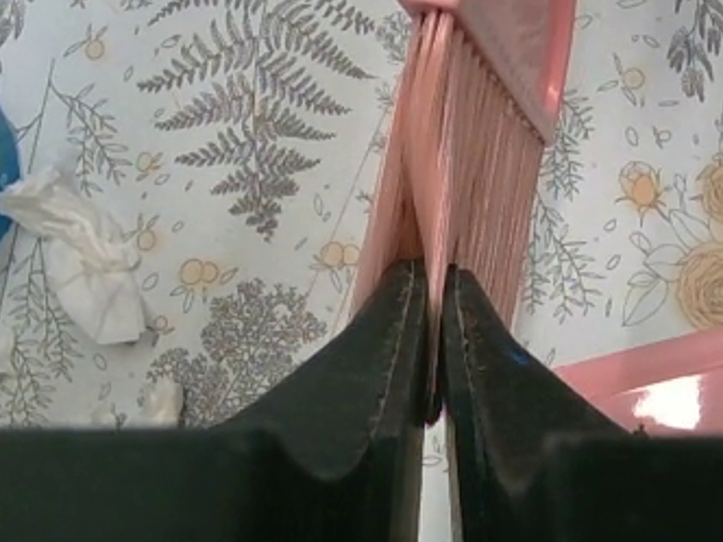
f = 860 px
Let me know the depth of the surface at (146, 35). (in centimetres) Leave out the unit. 37.7
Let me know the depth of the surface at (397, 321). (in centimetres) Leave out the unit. 11.5
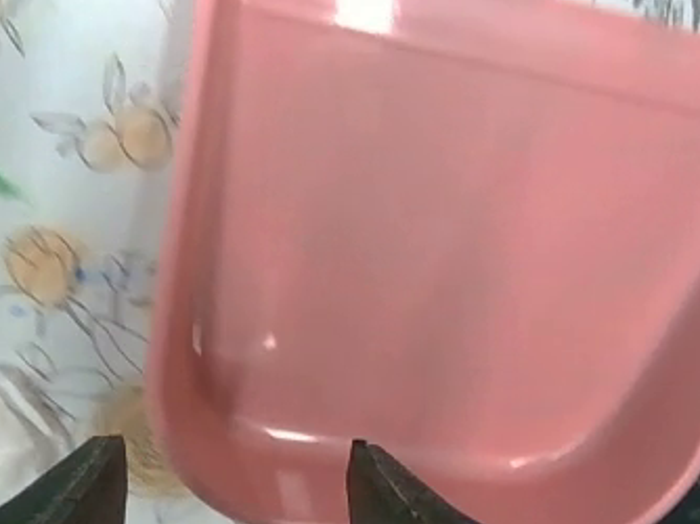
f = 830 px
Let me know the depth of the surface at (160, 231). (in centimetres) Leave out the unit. 18.8
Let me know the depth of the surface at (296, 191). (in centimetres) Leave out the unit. 18.5
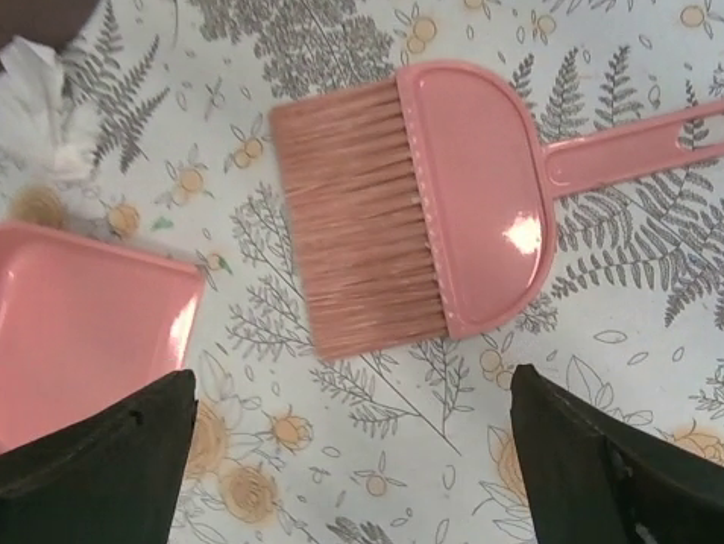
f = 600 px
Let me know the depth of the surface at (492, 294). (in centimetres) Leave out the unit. 25.2
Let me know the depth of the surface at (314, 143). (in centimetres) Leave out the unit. 27.8
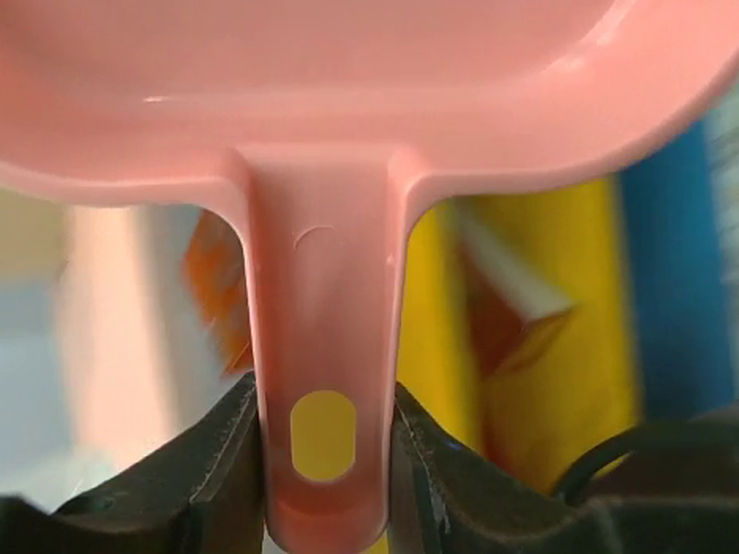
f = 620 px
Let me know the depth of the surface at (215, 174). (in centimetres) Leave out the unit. 9.2
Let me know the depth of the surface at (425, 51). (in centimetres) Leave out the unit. 11.2
